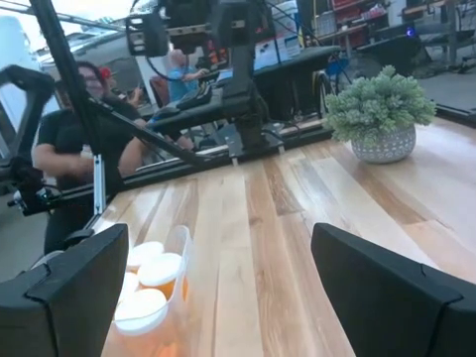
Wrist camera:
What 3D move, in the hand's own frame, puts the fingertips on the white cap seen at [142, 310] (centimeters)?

left by 5.1 cm / down by 13.8 cm / forward by 11.5 cm

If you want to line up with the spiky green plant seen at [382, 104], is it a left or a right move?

right

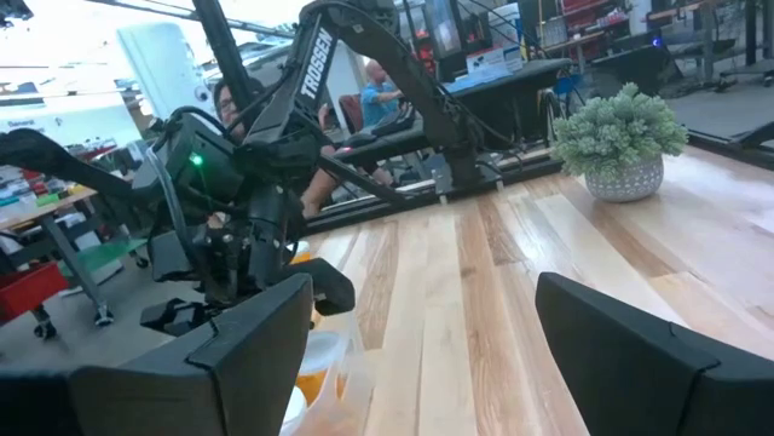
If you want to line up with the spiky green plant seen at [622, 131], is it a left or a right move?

right

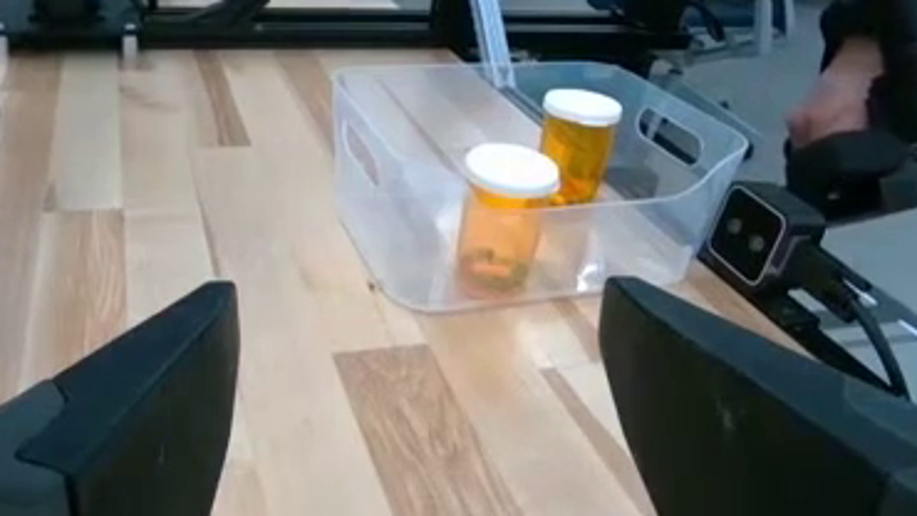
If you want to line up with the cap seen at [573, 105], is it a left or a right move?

right

